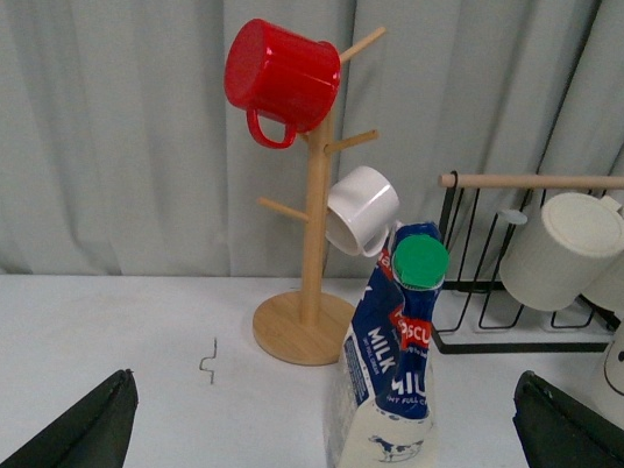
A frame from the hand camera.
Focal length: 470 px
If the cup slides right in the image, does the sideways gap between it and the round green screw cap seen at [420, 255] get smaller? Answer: yes
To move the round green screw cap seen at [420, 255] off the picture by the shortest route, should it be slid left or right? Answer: right
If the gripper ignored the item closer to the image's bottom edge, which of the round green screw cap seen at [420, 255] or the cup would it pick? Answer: the cup
